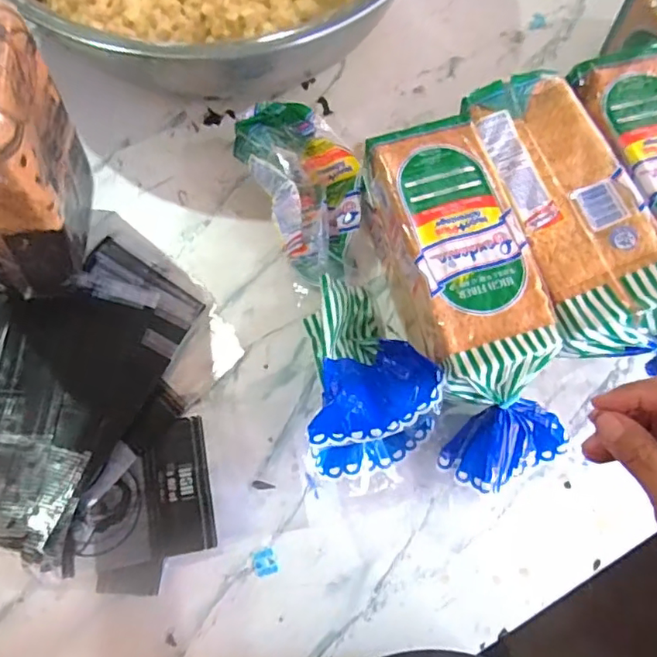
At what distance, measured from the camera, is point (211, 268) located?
0.606 m

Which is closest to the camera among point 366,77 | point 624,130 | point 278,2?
point 624,130

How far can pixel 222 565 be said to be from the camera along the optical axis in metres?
0.519

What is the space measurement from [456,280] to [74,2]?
53.0cm

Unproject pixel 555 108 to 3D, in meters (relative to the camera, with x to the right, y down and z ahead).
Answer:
(0.227, -0.220, 0.550)

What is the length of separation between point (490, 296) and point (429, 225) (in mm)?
85

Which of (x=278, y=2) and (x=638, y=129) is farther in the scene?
(x=278, y=2)

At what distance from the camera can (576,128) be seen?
21.36 inches

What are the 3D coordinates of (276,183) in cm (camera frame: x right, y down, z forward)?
(-5.6, -15.8, 59.9)

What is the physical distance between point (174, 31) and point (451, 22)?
358 millimetres

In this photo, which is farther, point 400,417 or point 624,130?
point 624,130

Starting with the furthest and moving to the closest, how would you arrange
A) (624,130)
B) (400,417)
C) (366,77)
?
1. (366,77)
2. (624,130)
3. (400,417)

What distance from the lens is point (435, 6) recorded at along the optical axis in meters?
0.724

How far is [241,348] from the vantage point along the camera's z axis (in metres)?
0.586

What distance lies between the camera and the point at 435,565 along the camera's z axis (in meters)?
0.523

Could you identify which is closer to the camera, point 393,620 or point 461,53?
point 393,620

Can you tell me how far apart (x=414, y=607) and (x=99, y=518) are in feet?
1.015

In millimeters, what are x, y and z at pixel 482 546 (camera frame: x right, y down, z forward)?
(148, 210, 529)

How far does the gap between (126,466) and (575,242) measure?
479mm

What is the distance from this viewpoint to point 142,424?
21.73 inches

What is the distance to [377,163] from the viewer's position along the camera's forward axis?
543mm

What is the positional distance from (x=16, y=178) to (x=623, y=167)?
21.02 inches

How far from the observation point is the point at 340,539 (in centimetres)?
52.4
